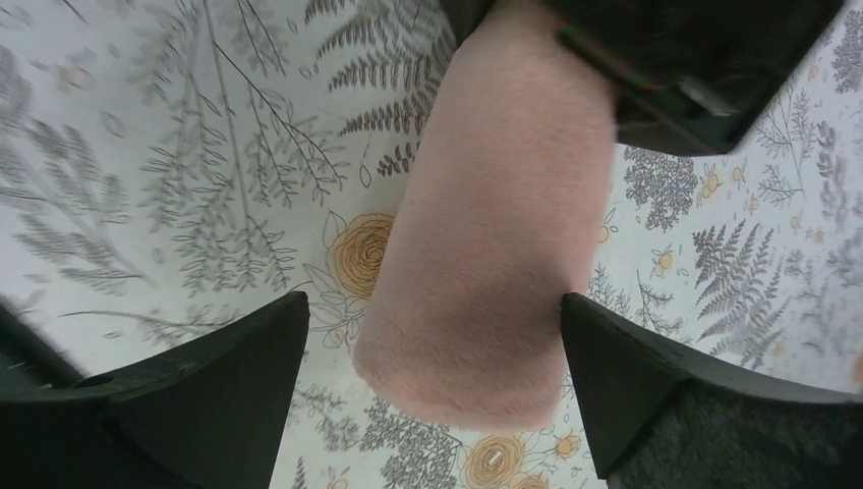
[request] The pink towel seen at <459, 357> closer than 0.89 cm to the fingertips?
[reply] no
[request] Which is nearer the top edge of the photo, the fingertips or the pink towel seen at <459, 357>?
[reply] the fingertips
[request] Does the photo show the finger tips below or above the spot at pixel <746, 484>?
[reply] above
